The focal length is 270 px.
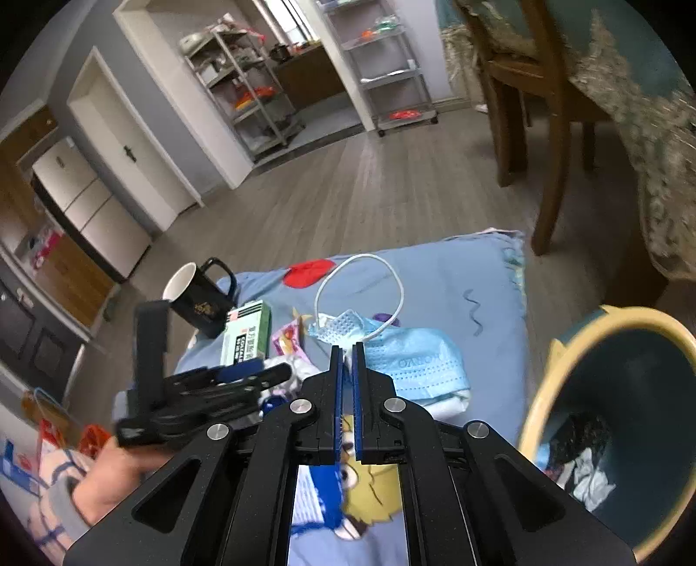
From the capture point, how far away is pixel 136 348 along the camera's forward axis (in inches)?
5.51

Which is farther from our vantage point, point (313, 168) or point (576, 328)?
point (313, 168)

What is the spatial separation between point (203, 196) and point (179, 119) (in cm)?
75.6

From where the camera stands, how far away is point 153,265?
5.901ft

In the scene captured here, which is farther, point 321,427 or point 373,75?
point 373,75

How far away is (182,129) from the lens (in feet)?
4.792

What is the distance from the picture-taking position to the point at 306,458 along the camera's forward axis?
0.218 ft

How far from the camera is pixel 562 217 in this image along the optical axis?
0.539m

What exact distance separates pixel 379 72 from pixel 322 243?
1086 mm

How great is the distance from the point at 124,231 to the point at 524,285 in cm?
315.9

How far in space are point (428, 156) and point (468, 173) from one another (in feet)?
0.783

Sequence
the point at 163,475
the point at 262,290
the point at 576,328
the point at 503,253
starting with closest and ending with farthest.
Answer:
the point at 163,475 → the point at 576,328 → the point at 503,253 → the point at 262,290

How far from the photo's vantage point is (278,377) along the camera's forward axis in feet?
0.768

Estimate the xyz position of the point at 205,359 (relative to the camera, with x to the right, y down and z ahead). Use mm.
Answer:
(-240, 121, 390)

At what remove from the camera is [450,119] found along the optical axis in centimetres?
116.2

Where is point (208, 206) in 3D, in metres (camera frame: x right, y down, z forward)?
(-1.183, -0.680, 1.956)

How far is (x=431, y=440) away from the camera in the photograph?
0.060 m
